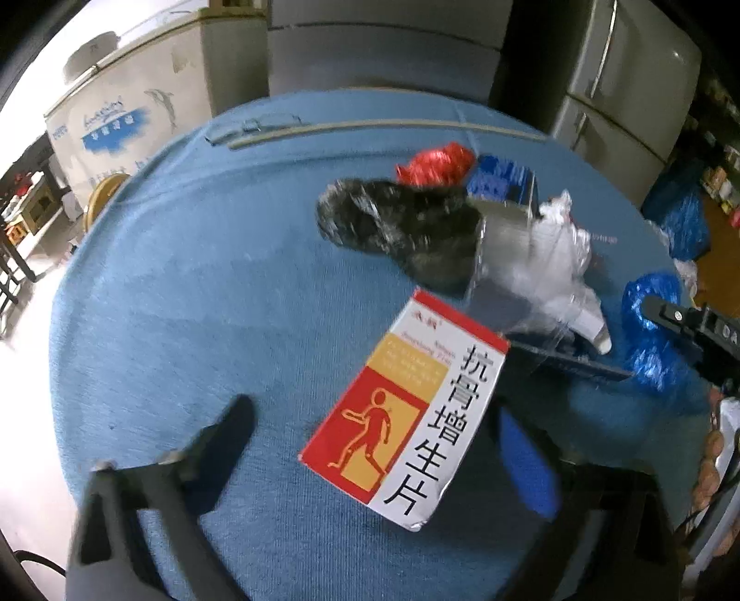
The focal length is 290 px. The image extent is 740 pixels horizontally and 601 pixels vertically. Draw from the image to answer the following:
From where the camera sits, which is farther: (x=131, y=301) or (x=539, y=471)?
(x=131, y=301)

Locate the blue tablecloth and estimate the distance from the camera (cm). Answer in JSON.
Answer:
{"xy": [185, 301], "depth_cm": 16.6}

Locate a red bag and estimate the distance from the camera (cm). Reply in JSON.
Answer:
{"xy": [435, 162], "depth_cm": 20.2}

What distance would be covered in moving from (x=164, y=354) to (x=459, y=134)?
443 millimetres

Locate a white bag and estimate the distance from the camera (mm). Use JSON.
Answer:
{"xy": [560, 241], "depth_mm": 168}

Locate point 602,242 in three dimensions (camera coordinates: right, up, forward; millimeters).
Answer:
(275, 87, 241)

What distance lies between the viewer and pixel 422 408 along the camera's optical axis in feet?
0.313

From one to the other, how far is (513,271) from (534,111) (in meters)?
0.997

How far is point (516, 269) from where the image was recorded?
6.87 inches

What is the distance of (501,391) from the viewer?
14.4cm

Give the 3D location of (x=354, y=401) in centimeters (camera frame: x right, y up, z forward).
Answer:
(-0.5, -3.0, 9.6)

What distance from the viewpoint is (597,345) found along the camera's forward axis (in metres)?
0.158

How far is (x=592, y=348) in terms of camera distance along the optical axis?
0.163 meters

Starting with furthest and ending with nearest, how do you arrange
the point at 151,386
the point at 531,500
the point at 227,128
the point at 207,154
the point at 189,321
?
the point at 227,128 > the point at 207,154 > the point at 189,321 > the point at 151,386 > the point at 531,500

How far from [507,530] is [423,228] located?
17.1cm

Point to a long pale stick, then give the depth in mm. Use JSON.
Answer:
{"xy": [370, 124], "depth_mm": 334}

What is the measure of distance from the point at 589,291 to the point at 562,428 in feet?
0.338

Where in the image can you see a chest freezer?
(130, 116)

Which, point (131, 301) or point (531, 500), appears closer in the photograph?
point (531, 500)

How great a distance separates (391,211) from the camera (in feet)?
0.490

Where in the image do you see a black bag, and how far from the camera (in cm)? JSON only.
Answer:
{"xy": [403, 231], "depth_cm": 15.0}

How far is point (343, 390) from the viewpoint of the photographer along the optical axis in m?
0.143

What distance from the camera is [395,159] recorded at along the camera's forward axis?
275 mm
